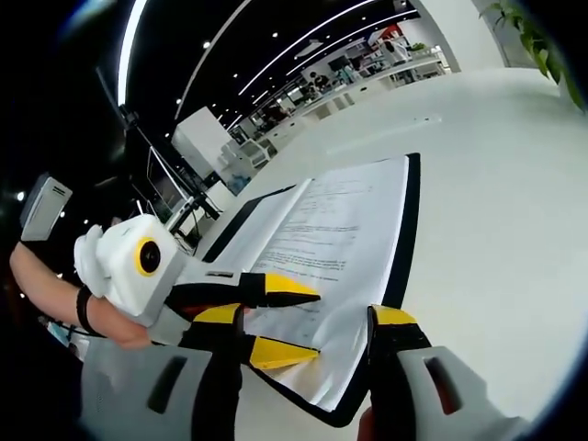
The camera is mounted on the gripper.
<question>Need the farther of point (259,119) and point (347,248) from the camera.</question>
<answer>point (259,119)</answer>
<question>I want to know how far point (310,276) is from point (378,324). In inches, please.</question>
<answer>4.2</answer>
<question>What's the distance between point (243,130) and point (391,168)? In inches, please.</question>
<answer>211.5</answer>
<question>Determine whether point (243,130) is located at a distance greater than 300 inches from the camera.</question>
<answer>No</answer>
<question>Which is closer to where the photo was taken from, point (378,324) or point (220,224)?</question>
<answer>point (378,324)</answer>
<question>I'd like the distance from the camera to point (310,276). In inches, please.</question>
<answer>7.3</answer>
